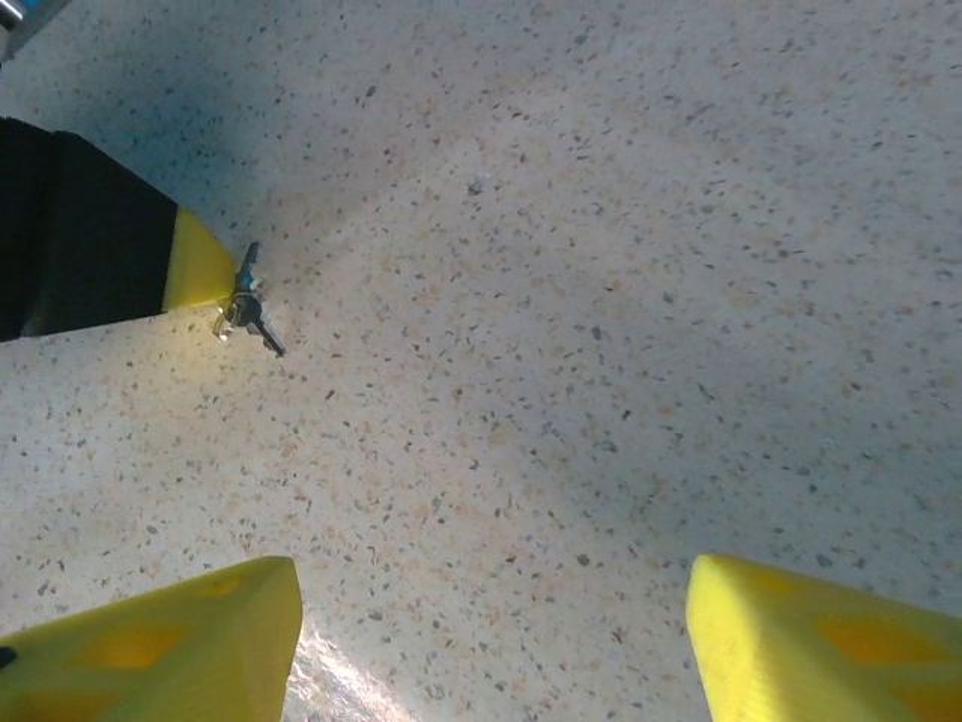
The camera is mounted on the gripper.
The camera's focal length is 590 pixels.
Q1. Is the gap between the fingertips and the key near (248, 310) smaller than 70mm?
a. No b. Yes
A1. a. No

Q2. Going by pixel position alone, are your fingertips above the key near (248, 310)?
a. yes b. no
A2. b. no

